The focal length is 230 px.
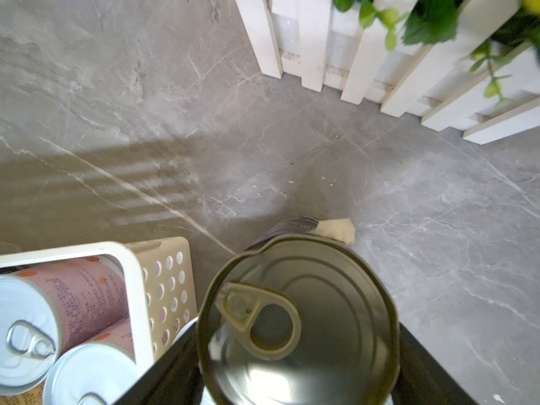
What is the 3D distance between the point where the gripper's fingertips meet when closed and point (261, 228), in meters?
0.119

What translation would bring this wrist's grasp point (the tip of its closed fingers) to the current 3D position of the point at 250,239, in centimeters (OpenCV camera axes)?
(-2.7, -2.0, 11.5)

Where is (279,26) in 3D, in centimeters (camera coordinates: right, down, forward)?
(0.7, -10.9, 15.2)

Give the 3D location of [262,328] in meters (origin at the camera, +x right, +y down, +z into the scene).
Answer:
(-0.002, 0.043, 0.085)

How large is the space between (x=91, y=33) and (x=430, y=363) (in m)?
0.332

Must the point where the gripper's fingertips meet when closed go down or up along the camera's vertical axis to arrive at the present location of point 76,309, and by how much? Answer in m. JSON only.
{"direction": "down", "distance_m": 0.019}

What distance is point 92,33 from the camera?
0.231 metres

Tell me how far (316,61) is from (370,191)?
10.6cm

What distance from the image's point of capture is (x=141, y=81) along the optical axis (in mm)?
224

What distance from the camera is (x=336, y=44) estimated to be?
0.142 meters

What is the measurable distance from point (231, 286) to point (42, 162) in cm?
25.8

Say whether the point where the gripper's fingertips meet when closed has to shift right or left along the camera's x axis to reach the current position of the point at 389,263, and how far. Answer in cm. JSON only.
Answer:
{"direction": "right", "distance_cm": 9.5}

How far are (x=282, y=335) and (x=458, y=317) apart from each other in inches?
7.69

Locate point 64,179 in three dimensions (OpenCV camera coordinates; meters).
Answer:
(-0.191, -0.020, 0.236)

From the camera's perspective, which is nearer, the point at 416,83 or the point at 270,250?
the point at 270,250

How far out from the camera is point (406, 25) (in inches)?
4.13

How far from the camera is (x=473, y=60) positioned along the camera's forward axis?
0.352 ft

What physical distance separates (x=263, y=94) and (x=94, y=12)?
0.572 feet

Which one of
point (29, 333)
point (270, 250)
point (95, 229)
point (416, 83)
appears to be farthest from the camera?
point (95, 229)

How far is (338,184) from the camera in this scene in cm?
19.7

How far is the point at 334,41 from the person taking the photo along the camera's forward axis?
0.139 meters

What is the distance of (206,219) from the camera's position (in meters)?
0.215

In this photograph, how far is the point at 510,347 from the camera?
6.95 inches

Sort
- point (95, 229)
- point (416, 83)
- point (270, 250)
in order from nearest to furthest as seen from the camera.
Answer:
1. point (270, 250)
2. point (416, 83)
3. point (95, 229)

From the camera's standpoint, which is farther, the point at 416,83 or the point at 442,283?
the point at 442,283

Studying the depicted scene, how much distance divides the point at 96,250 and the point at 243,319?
0.331 feet

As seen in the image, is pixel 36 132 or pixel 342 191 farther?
pixel 36 132
